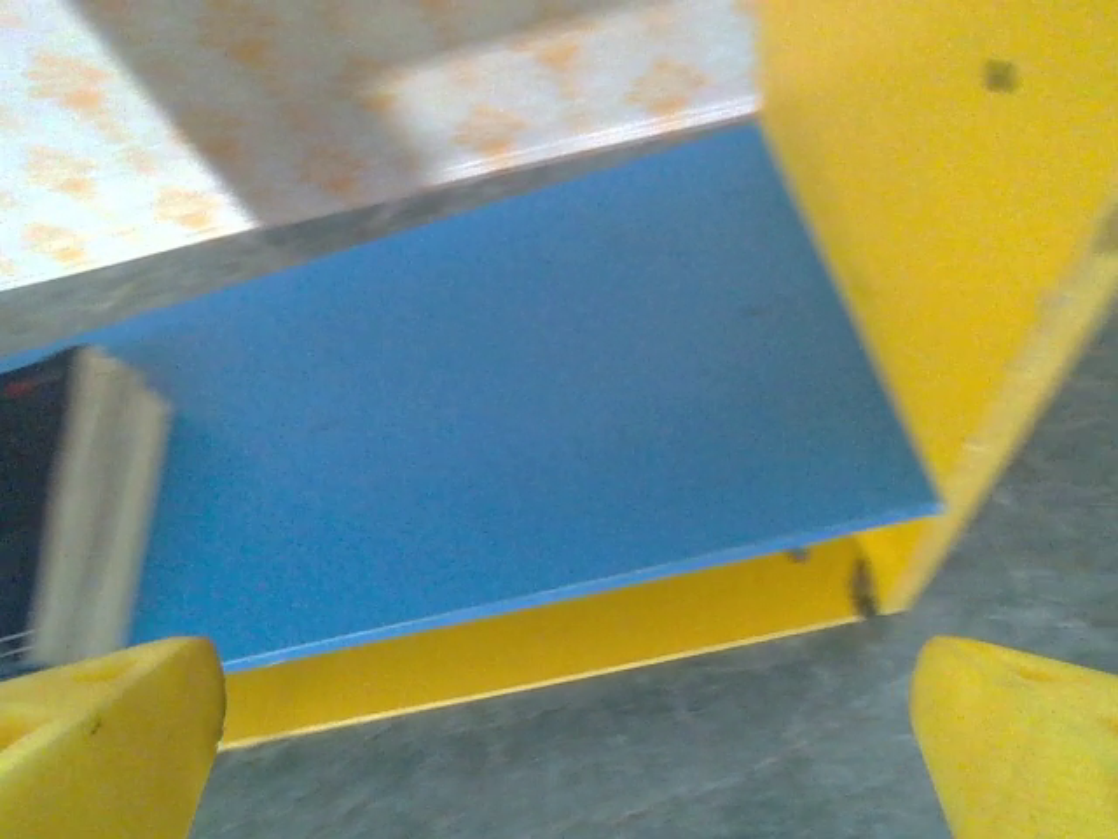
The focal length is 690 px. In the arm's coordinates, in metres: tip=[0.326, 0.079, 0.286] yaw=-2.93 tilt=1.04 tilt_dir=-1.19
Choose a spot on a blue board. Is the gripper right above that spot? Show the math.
Blue board: at (526, 387)
Going straight down, the gripper lands at: (726, 789)
Error right in the image ~ -0.052 m
Error up in the image ~ 0.136 m
Image right, in the arm's axes = (cos(yaw), sin(yaw)) = (cos(-2.93), sin(-2.93)) = (-0.978, -0.210)
Image up, in the arm's axes = (-sin(yaw), cos(yaw)) = (0.210, -0.978)
Move = error right * image right + error up * image up = -0.052 * (-0.978, -0.210) + 0.136 * (0.210, -0.978) = (0.079, -0.122) m
Goal = tip + move = (0.326, 0.079) + (0.079, -0.122) = (0.405, -0.043) m
Distance to move = sqrt(0.079**2 + (-0.122)**2) = 0.145 m
Lined up (within 0.02 m)? 0.145 >= 0.02, so no
